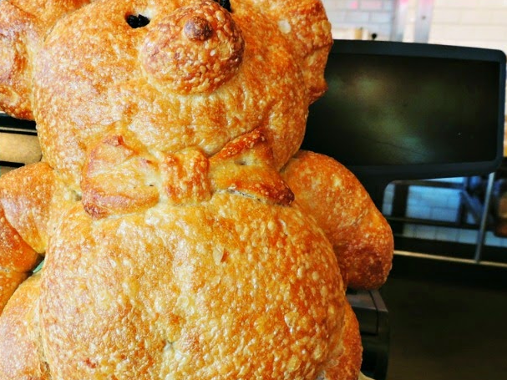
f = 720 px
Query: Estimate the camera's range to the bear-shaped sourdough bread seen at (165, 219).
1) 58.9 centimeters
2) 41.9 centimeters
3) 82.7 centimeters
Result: 2
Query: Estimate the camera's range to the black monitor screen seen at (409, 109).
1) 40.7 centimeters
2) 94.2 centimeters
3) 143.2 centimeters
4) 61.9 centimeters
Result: 4
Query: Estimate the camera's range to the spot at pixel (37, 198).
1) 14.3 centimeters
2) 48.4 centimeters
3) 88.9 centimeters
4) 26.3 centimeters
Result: 2
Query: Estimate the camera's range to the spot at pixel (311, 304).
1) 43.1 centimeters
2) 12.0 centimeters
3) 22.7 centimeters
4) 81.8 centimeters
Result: 1
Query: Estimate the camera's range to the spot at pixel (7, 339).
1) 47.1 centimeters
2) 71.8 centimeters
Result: 1
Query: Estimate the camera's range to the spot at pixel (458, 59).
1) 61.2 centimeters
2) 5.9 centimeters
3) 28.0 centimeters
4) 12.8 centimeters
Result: 1
